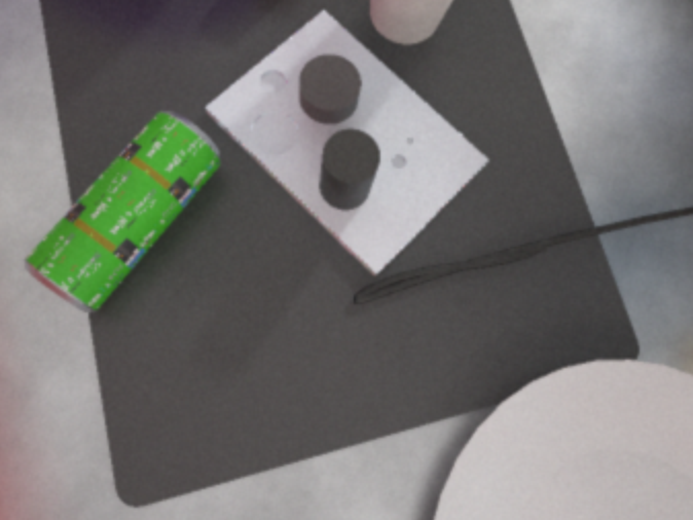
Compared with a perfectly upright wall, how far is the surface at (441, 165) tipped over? around 90 deg
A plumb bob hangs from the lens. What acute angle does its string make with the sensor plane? around 76 deg
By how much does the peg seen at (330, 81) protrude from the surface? around 0.02 metres
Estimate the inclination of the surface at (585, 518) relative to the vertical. around 90 deg
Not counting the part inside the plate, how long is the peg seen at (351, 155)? around 0.06 metres
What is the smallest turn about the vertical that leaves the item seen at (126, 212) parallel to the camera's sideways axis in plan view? around 55 deg
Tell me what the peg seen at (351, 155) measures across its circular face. around 0.04 metres
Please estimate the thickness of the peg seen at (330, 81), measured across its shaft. around 0.04 metres
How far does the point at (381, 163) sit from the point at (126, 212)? around 0.18 metres
